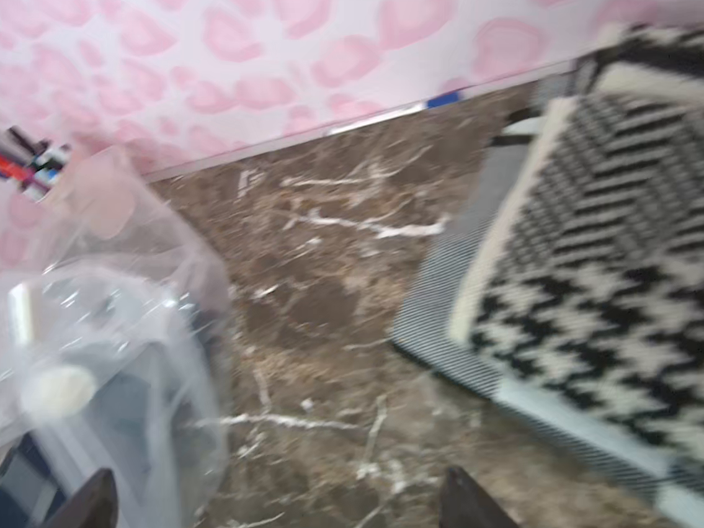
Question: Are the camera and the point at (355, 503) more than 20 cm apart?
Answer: yes

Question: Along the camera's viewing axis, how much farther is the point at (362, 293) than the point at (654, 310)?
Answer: 14.8 cm

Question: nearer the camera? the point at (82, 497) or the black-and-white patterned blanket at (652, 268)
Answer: the point at (82, 497)

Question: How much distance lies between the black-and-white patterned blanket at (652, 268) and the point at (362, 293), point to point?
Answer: 19.3 cm

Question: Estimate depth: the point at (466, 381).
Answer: 27.9 cm

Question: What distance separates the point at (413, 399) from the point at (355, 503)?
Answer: 7.9 cm

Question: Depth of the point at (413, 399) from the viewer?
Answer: 31.1 cm

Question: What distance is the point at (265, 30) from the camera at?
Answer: 39.4 cm

